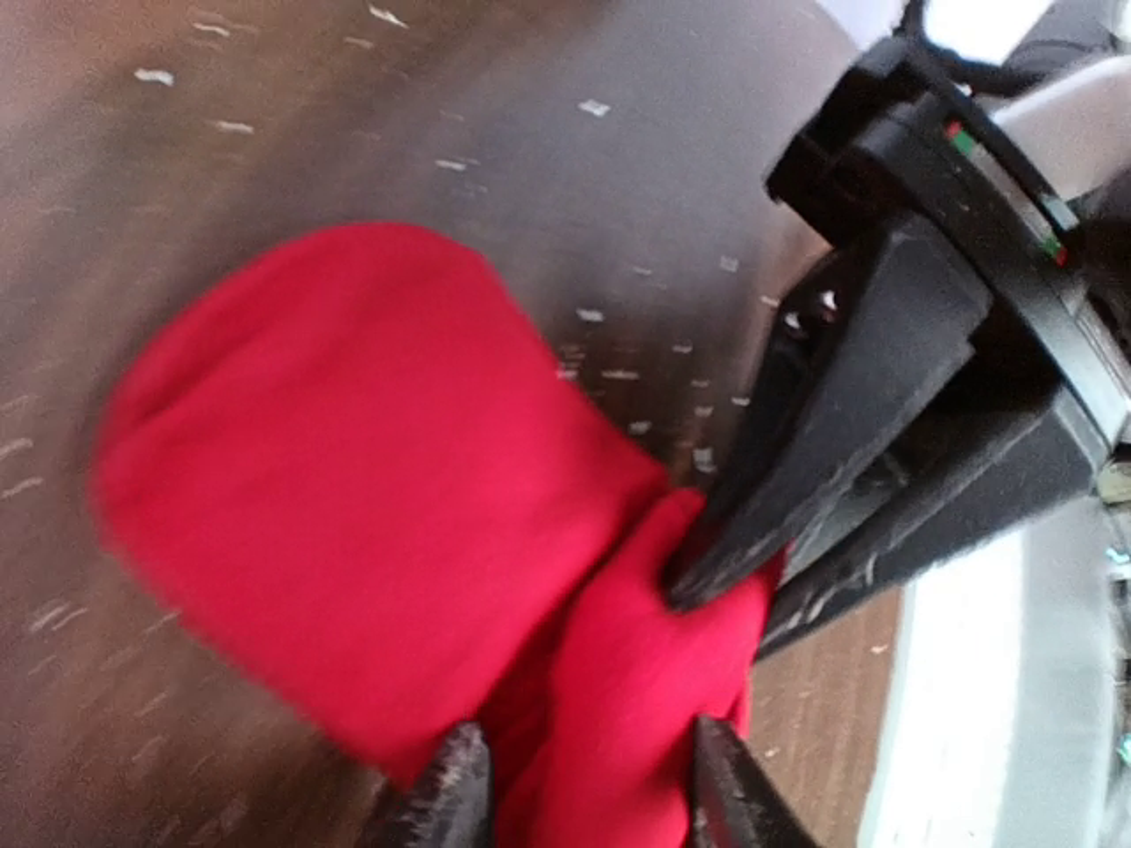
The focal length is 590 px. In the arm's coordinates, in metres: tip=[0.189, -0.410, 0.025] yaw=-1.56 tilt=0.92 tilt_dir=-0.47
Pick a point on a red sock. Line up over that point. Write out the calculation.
Red sock: pixel (350, 469)
Where the gripper would land: (587, 744)
Offset right in the picture ≈ -0.042 m
Offset up in the picture ≈ 0.045 m
Picture right, in the arm's axes = (cos(yaw), sin(yaw)) = (cos(-1.56), sin(-1.56)) = (0.011, -1.000)
Picture up, in the arm's axes = (-sin(yaw), cos(yaw)) = (1.000, 0.011)
Move = offset right × picture right + offset up × picture up = -0.042 × (0.011, -1.000) + 0.045 × (1.000, 0.011) = (0.045, 0.042) m
Goal = tip + move = (0.189, -0.410) + (0.045, 0.042) = (0.234, -0.368) m
Distance to move = √(0.045² + 0.042²) = 0.062 m
Lined up before moving (within 0.02 m)? 0.062 ≥ 0.02, so no
